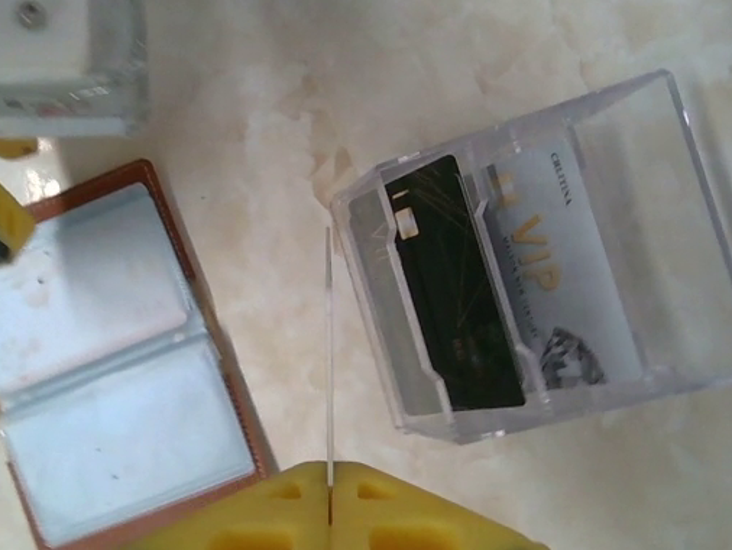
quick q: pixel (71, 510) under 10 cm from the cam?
no
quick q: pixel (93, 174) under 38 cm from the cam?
yes
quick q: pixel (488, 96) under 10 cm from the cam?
no
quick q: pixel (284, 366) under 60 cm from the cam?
yes
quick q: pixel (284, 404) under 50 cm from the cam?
yes
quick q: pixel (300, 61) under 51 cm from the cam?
yes
